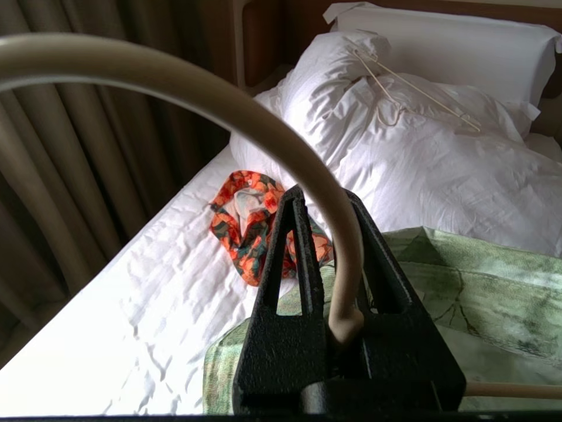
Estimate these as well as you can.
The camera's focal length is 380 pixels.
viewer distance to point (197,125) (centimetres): 205
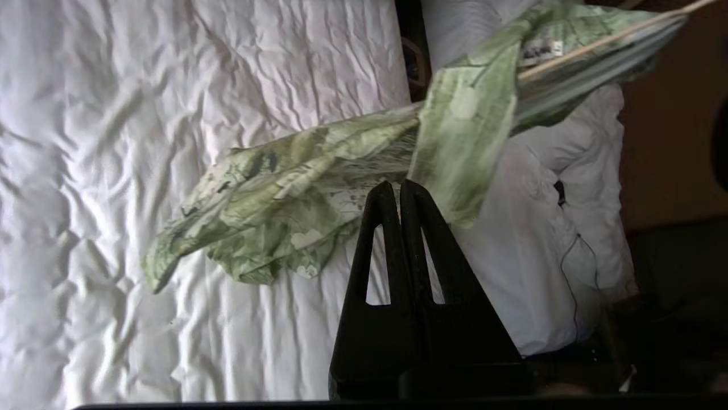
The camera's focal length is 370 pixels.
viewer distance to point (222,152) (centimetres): 63
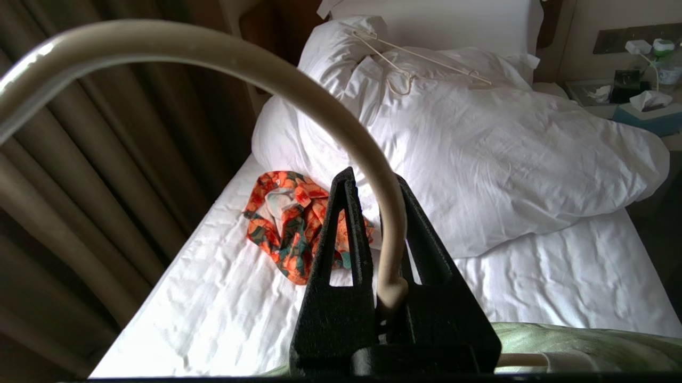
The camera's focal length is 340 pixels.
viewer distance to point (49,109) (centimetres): 119
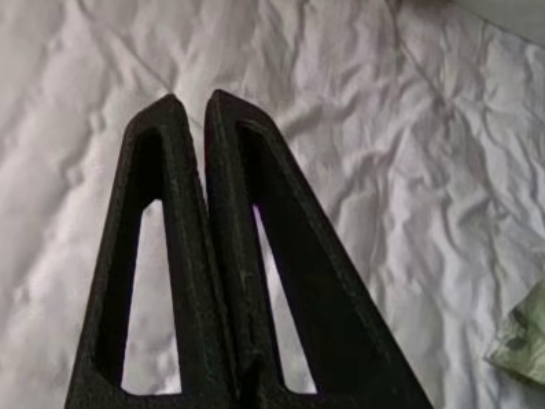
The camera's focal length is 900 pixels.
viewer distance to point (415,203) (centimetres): 95
